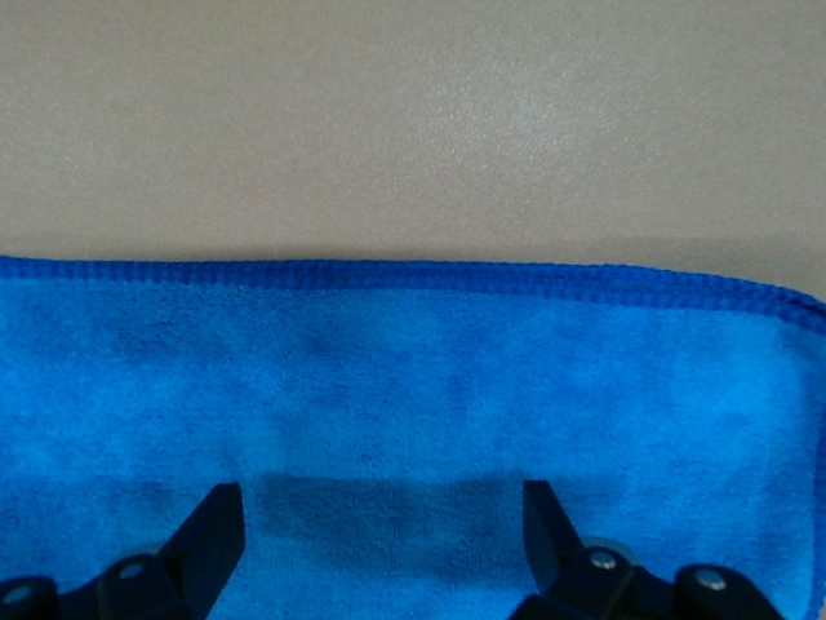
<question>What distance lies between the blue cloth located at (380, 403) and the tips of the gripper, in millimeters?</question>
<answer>approx. 37 mm</answer>
